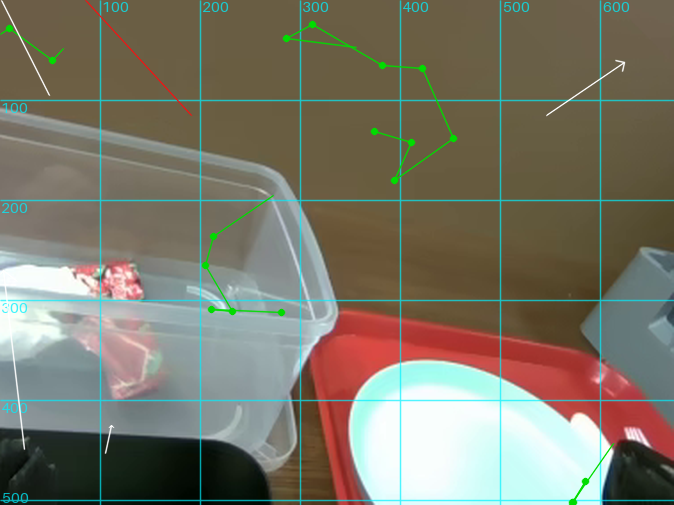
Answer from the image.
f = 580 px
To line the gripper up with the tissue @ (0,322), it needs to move 12.7cm left.
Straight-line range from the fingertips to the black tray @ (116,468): 19.3cm.
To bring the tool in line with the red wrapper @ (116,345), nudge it left.
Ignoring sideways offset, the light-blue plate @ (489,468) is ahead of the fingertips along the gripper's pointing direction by 20.1cm.
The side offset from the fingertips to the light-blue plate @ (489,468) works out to 10.1cm right.
